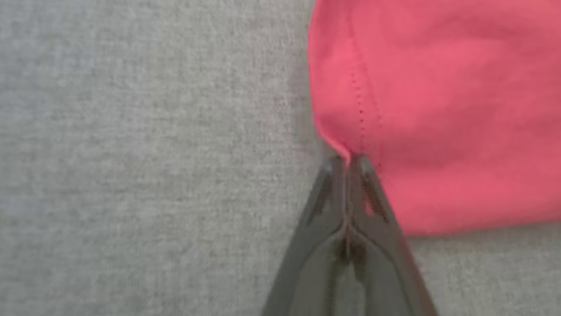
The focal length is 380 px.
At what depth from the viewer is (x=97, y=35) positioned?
10.8 centimetres

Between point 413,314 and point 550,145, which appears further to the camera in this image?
point 550,145

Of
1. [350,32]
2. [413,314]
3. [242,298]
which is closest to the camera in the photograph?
[413,314]

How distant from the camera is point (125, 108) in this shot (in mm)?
102

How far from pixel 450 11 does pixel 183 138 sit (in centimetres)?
8.3

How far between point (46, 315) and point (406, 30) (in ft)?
0.366

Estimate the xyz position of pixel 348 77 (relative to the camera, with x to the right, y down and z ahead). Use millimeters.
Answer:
(20, -23, 106)

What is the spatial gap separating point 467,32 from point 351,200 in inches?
2.48

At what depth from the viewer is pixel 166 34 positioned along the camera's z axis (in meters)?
0.112

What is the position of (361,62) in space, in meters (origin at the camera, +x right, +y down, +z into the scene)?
(0.024, -0.029, 0.109)

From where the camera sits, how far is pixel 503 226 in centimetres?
11.0

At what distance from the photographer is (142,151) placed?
0.099 m

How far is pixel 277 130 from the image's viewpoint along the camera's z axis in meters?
0.108

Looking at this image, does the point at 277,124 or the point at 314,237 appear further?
the point at 277,124

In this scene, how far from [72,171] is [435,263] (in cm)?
9.6

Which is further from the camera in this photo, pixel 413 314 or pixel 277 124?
pixel 277 124

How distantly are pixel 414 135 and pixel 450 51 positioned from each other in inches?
1.11

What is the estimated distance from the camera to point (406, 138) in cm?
10.0

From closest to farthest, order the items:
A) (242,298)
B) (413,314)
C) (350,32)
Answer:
(413,314)
(242,298)
(350,32)

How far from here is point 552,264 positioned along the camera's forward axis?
11.0 cm

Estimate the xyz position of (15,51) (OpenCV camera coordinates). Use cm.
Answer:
(-6.6, -2.7, 10.3)

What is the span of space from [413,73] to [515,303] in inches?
2.96

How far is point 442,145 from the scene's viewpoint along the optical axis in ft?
0.332
